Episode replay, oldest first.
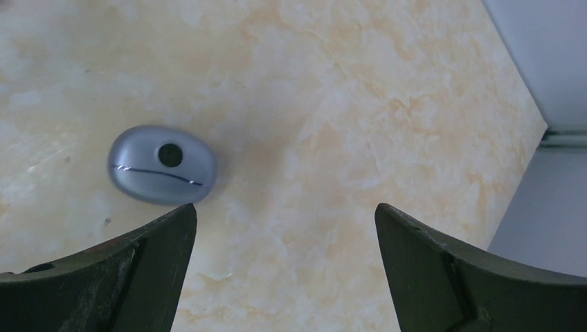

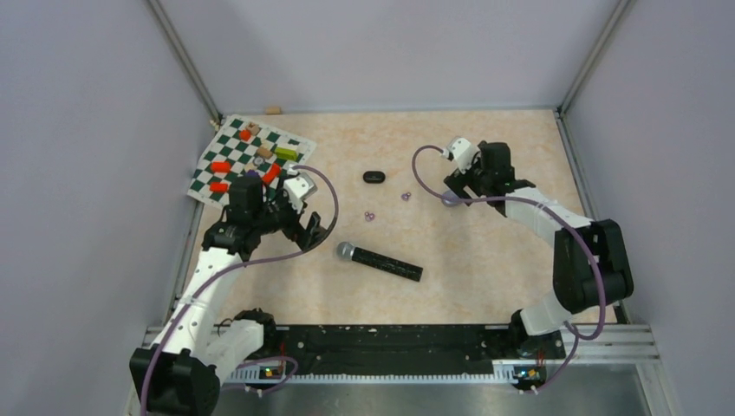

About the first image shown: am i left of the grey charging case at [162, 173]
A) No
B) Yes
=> A
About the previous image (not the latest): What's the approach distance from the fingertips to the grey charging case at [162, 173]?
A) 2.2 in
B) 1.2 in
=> B
